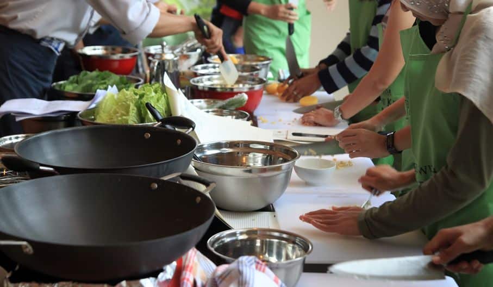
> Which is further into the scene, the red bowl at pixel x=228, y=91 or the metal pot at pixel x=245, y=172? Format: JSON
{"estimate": "red bowl"}
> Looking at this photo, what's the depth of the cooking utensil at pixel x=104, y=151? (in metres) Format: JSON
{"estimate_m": 1.747}
